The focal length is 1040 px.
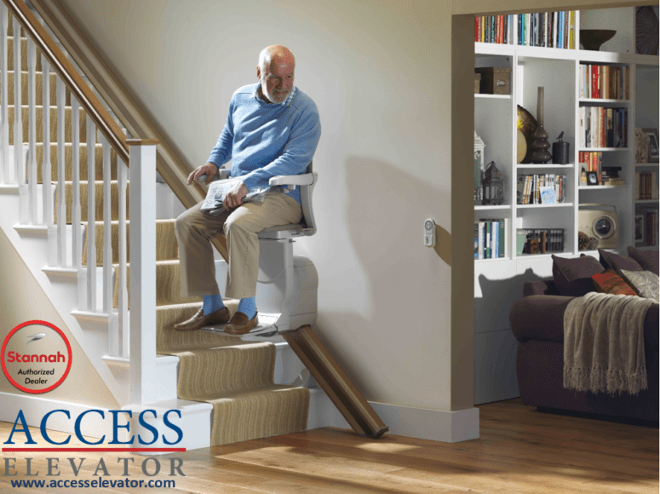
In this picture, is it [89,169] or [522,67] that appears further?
[522,67]

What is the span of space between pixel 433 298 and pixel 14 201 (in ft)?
7.14

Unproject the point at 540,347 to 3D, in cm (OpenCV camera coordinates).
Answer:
(114, 54, 566)

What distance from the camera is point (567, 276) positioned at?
5.81 metres

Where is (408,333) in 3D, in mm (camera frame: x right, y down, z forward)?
(379, 419, 5039)

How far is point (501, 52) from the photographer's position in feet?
19.9

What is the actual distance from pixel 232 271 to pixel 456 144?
3.92 ft

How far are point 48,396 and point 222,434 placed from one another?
102 cm

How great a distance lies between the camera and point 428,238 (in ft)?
16.1

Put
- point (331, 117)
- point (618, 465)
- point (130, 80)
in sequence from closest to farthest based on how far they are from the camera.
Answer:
point (618, 465) < point (331, 117) < point (130, 80)

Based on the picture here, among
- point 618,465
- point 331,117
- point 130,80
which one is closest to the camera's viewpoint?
point 618,465

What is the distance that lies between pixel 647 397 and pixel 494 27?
227cm

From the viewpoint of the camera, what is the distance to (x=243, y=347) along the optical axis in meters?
5.15

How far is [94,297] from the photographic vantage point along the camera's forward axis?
495cm

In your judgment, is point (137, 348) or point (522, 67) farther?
point (522, 67)

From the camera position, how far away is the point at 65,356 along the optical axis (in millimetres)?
5156

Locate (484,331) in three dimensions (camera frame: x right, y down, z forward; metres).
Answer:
(0.88, 0.49, 5.97)

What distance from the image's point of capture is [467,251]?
4949 mm

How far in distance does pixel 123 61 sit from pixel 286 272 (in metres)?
2.09

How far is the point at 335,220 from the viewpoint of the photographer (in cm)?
527

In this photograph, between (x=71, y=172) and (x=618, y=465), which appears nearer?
(x=618, y=465)

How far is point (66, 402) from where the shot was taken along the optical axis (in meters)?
5.14

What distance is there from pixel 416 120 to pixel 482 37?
4.22 feet
